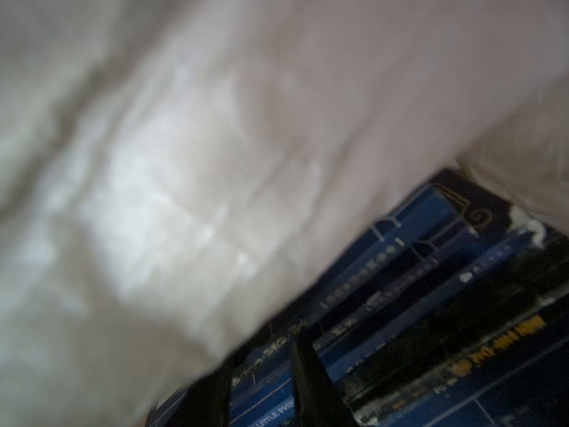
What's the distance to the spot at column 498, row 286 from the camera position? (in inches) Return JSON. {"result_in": 4.1}
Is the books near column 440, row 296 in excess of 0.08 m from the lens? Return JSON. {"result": true}
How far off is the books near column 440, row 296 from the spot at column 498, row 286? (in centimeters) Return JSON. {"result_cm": 2.0}
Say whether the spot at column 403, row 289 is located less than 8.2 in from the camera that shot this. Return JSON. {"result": true}
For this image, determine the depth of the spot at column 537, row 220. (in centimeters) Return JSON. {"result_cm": 10.1}
